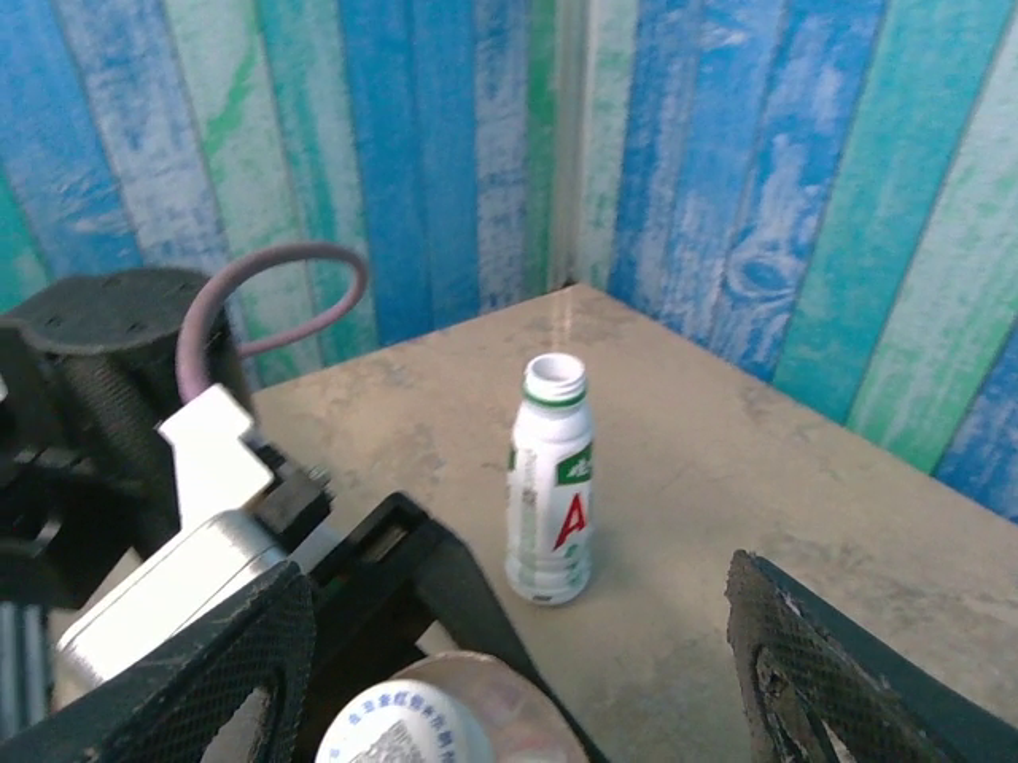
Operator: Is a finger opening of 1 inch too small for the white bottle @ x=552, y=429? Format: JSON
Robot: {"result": true}
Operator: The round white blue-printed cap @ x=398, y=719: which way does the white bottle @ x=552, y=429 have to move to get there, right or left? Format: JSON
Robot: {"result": "left"}
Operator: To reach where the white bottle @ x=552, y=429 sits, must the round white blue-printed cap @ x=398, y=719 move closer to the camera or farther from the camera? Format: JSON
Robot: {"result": "farther"}
